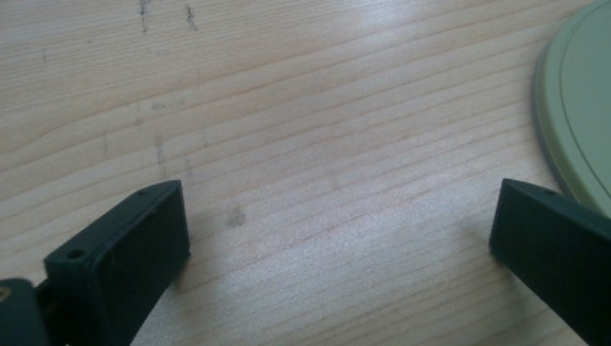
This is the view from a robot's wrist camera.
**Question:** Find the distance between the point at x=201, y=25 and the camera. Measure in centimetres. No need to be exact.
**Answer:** 14 centimetres

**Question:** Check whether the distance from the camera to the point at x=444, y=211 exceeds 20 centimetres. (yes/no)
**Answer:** No

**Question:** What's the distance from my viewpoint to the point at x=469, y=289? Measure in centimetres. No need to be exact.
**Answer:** 9 centimetres

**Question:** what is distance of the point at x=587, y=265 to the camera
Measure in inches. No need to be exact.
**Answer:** 2 inches

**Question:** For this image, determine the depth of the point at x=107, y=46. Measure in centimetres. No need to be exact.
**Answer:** 14 centimetres

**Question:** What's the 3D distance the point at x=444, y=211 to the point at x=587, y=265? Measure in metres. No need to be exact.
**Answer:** 0.05 metres

